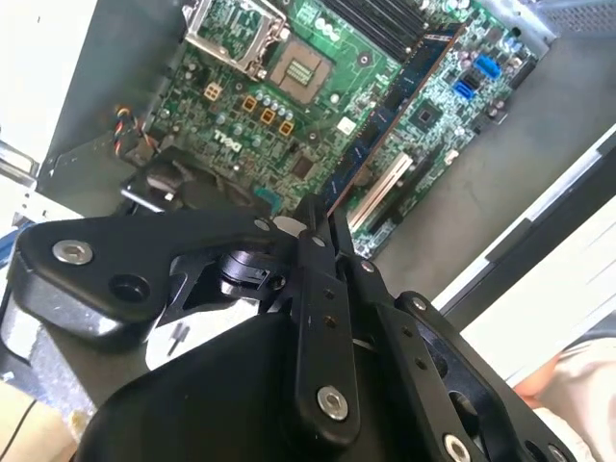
**Does the gap between the lens and the spot at column 372, row 91 exceed 0.2 metres?**
yes

**I want to know how far the spot at column 551, row 327 is from the camera.**
0.467 metres

**between the spot at column 234, row 158 and the spot at column 190, row 39 which is further from camera**
the spot at column 234, row 158

**How far does the spot at column 427, row 192 lie from the point of view of this shot?**
0.365 metres

